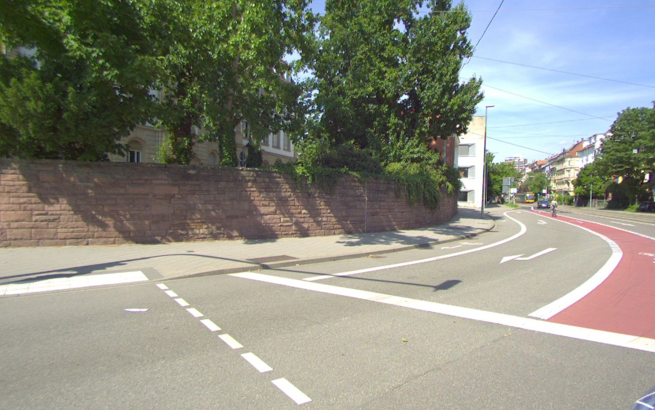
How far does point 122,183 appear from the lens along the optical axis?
11.7 meters

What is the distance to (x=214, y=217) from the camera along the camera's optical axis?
42.6ft

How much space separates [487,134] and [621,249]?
51.4 meters

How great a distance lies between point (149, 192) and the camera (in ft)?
39.6

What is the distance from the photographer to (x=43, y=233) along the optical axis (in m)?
11.1

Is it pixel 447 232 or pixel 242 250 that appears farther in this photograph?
pixel 447 232

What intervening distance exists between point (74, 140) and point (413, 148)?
2051 centimetres

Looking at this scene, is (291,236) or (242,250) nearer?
(242,250)

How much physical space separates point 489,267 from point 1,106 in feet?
39.9

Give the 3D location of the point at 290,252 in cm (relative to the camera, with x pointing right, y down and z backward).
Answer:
(-102, 125, -1099)

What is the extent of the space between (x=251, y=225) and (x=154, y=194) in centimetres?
322

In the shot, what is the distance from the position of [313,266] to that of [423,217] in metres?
12.6

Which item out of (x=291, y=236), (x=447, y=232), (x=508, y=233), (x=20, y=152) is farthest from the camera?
(x=508, y=233)

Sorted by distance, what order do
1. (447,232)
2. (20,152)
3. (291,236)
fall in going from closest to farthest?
1. (20,152)
2. (291,236)
3. (447,232)

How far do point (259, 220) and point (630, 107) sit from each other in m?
71.0

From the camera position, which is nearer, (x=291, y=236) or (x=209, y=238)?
(x=209, y=238)

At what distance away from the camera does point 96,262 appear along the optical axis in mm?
9138

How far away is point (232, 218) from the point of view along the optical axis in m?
13.3

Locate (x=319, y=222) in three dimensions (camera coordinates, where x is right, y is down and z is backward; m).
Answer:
(-0.29, 0.65, -15.31)

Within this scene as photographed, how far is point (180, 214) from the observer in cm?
1249

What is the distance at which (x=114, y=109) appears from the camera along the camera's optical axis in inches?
452

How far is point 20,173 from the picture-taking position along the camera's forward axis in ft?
35.5

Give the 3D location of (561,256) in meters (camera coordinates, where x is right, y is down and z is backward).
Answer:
(6.59, 1.40, -11.31)
